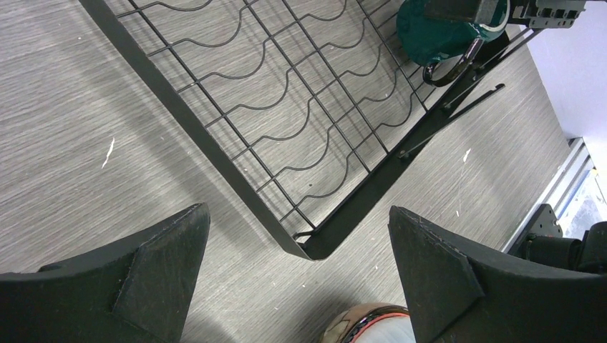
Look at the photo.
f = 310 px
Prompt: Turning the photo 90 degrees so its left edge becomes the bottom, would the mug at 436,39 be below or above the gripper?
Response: Above.

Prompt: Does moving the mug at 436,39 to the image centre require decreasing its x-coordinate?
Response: Yes.

